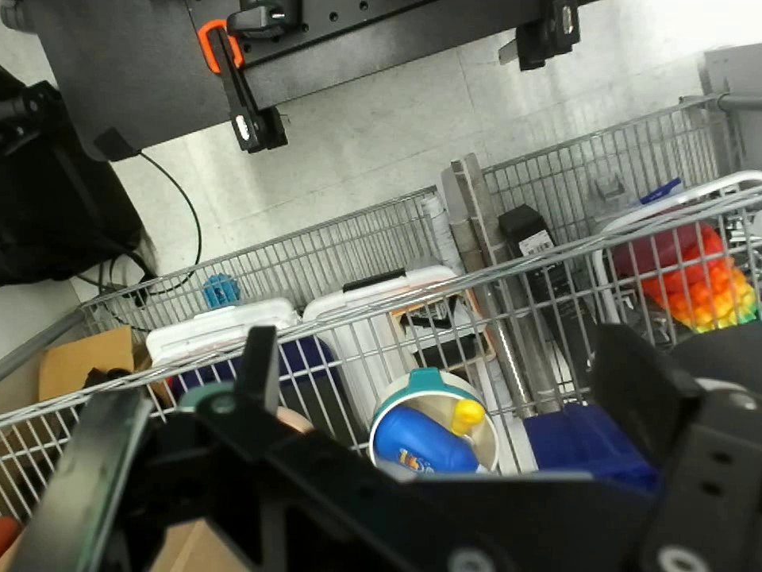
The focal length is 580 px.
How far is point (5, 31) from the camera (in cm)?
123.7
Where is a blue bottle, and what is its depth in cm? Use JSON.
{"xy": [414, 443], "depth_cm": 55.9}
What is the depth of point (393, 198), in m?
1.272
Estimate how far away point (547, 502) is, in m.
0.089
